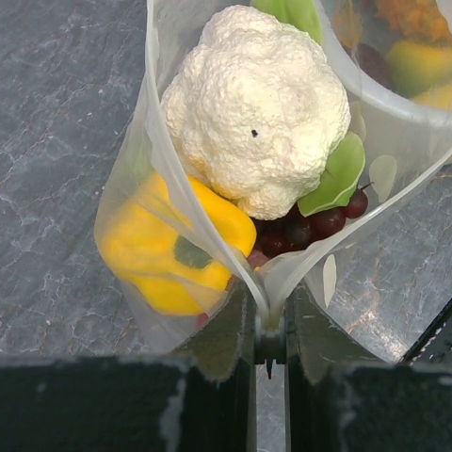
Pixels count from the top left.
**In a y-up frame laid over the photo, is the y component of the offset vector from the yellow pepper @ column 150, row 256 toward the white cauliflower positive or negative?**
positive

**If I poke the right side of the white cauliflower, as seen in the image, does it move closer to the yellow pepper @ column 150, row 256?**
yes

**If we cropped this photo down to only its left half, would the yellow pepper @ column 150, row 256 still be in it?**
yes

